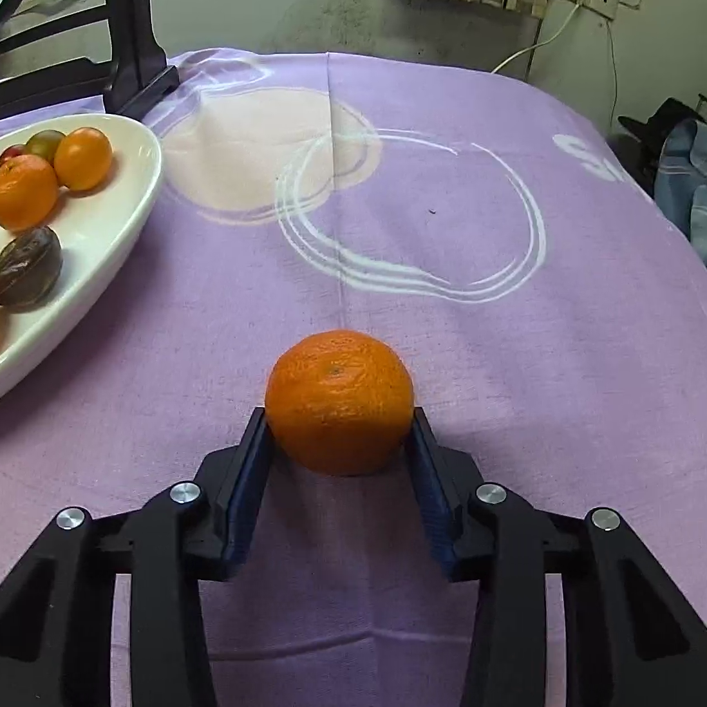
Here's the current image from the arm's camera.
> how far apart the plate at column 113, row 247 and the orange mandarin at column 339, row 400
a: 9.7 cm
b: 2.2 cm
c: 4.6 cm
a
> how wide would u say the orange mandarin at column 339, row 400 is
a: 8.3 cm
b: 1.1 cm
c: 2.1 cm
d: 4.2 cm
d
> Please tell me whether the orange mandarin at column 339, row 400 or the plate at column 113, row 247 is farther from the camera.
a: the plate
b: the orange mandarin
a
